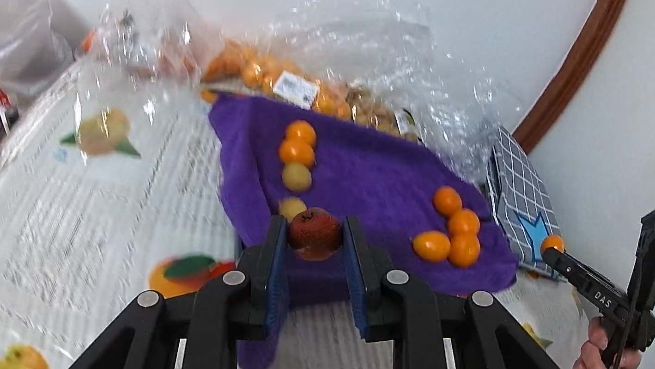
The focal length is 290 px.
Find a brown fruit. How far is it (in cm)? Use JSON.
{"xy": [314, 231], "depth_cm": 11.3}
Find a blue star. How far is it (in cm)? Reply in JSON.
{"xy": [535, 230], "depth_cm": 39.0}
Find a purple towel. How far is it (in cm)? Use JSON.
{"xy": [383, 180], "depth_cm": 34.9}
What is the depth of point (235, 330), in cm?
6.4
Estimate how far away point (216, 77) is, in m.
0.367
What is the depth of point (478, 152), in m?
0.409
